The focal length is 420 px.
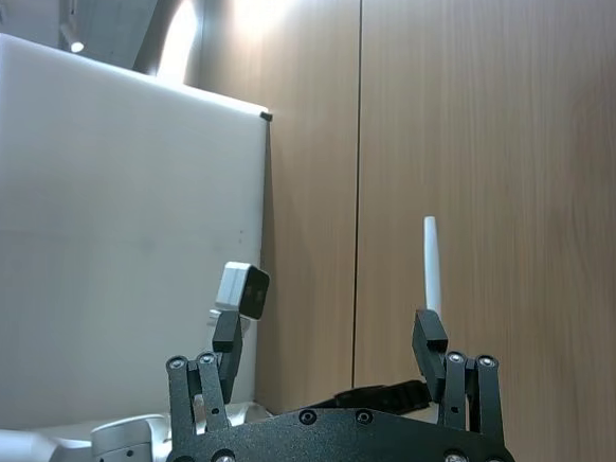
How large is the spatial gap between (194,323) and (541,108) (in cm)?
78.0

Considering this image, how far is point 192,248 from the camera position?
941 millimetres

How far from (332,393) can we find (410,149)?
1.380ft

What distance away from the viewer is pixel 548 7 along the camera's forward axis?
1.388ft

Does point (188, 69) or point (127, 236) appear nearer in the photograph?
point (127, 236)

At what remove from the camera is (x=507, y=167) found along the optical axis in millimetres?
450

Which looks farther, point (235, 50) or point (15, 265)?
point (235, 50)

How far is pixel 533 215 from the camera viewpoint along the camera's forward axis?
419 mm

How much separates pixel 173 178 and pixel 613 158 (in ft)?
2.66

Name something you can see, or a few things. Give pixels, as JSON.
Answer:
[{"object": "straw", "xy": [431, 258]}]

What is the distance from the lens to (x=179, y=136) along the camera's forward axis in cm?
95.0

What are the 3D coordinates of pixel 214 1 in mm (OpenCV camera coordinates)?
(-344, -841, 1519)

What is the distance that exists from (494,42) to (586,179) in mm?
200

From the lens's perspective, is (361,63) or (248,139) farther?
(248,139)

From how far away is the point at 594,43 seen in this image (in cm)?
38.1

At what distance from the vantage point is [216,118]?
1.00 metres

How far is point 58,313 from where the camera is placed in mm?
798

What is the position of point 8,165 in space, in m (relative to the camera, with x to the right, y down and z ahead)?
(-0.571, -0.124, 0.778)
